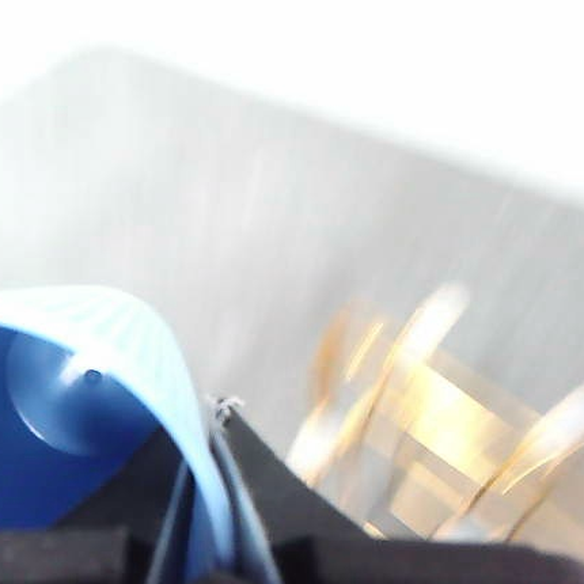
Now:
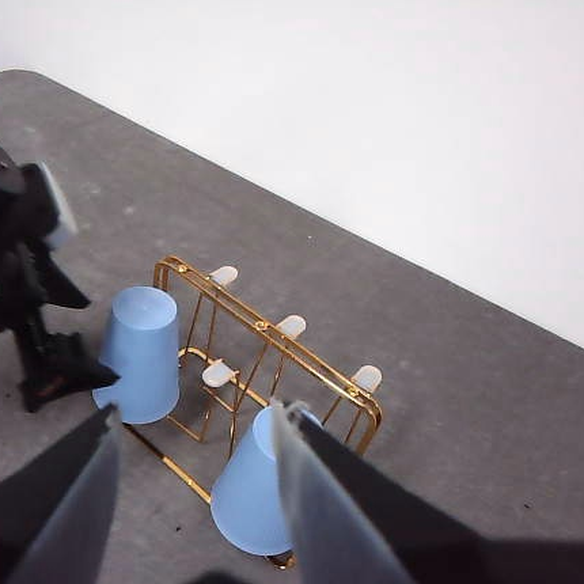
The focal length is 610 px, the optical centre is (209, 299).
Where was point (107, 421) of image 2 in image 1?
on the gripper
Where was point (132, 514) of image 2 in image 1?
out of view
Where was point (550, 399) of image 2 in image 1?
out of view
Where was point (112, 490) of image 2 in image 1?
on the gripper
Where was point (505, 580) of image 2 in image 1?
on the gripper
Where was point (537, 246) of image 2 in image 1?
out of view
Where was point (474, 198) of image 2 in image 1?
out of view
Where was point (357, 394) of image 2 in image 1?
out of view
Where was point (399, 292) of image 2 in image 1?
out of view
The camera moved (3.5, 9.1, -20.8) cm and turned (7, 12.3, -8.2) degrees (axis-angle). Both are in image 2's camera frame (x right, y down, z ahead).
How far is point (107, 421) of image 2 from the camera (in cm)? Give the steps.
Match in image 1: it moves with the camera, so can't triangulate
Depth by eye ≈ 11.6 cm
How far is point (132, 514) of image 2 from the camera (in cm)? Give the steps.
Match in image 1: out of view, so can't triangulate
Depth by eye ≈ 53.9 cm
